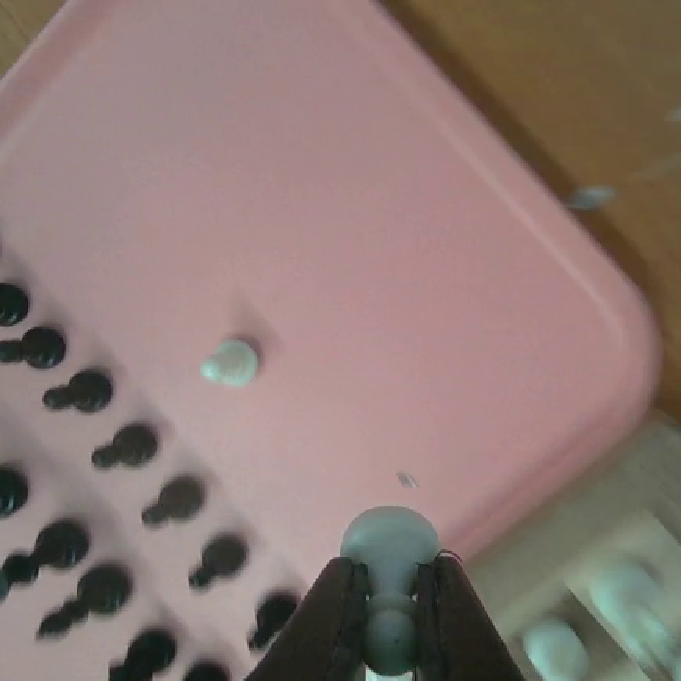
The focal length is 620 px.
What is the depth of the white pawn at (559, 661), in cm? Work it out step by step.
Physical size: about 1.6 cm
Endpoints: (539, 674), (585, 647)
Apparent size = sqrt((585 - 539)^2 + (674 - 647)^2) = 53 px
Depth = focal length * physical size / apparent size = 620 * 1.6 / 53 = 18.7 cm
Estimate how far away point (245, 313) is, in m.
0.21
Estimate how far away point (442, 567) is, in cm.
8.7
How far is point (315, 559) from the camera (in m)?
0.21
